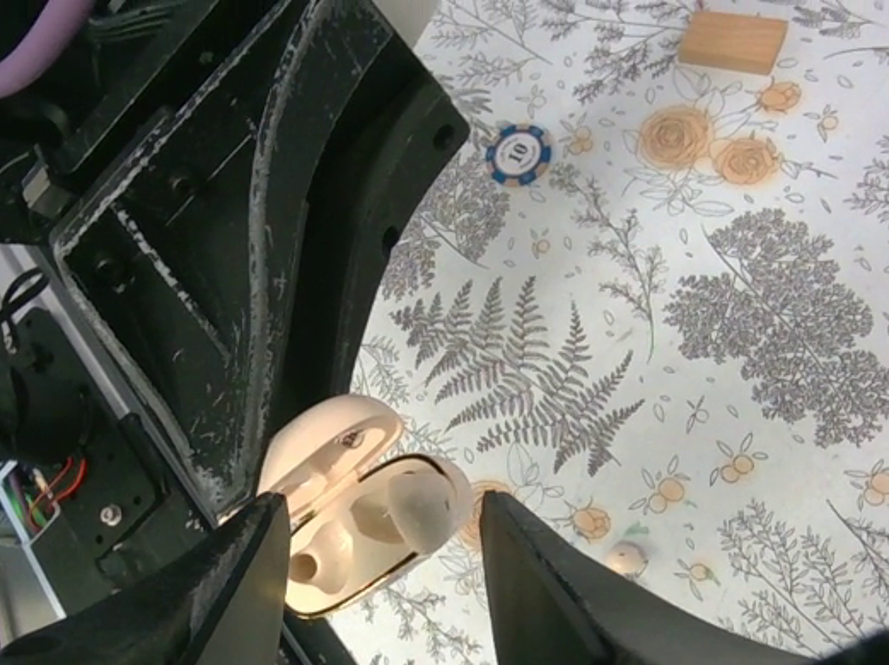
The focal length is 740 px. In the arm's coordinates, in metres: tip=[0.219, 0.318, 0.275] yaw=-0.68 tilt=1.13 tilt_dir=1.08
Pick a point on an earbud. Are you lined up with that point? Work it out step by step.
Earbud: pixel (418, 493)
Where the gripper would land if it went straight down: (422, 517)
Gap right in the image ≈ 0.000 m
Gap up in the image ≈ 0.005 m
Image right, in the arm's axes = (cos(yaw), sin(yaw)) = (cos(-0.68), sin(-0.68)) = (0.778, -0.629)
Image up, in the arm's axes = (-sin(yaw), cos(yaw)) = (0.629, 0.778)
Move = gap right × image right + gap up × image up = 0.000 × (0.778, -0.629) + 0.005 × (0.629, 0.778) = (0.003, 0.004) m
Target = tip + move = (0.219, 0.318) + (0.003, 0.004) = (0.222, 0.322) m
Distance to move = √(0.003² + 0.004²) = 0.005 m
Lined up (within 0.02 m)? 0.005 < 0.02, so yes
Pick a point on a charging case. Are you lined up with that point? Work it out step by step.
Charging case: pixel (357, 544)
Where the gripper would land if it went straight down: (422, 517)
Gap right in the image ≈ -0.016 m
Gap up in the image ≈ -0.005 m
Image right, in the arm's axes = (cos(yaw), sin(yaw)) = (cos(-0.68), sin(-0.68)) = (0.778, -0.629)
Image up, in the arm's axes = (-sin(yaw), cos(yaw)) = (0.629, 0.778)
Move = gap right × image right + gap up × image up = -0.016 × (0.778, -0.629) + (-0.005) × (0.629, 0.778) = (-0.016, 0.006) m
Target = tip + move = (0.219, 0.318) + (-0.016, 0.006) = (0.203, 0.324) m
Distance to move = √((-0.016)² + 0.006²) = 0.017 m
Lined up (within 0.02 m)? 0.017 < 0.02, so yes
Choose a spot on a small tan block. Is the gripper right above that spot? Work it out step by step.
Small tan block: pixel (729, 41)
Where the gripper would land if it went straight down: (422, 517)
Gap right in the image ≈ 0.101 m
Gap up in the image ≈ 0.276 m
Image right, in the arm's axes = (cos(yaw), sin(yaw)) = (cos(-0.68), sin(-0.68)) = (0.778, -0.629)
Image up, in the arm's axes = (-sin(yaw), cos(yaw)) = (0.629, 0.778)
Move = gap right × image right + gap up × image up = 0.101 × (0.778, -0.629) + 0.276 × (0.629, 0.778) = (0.252, 0.151) m
Target = tip + move = (0.219, 0.318) + (0.252, 0.151) = (0.471, 0.469) m
Distance to move = √(0.252² + 0.151²) = 0.294 m
Lined up (within 0.02 m)? 0.294 ≥ 0.02, so no
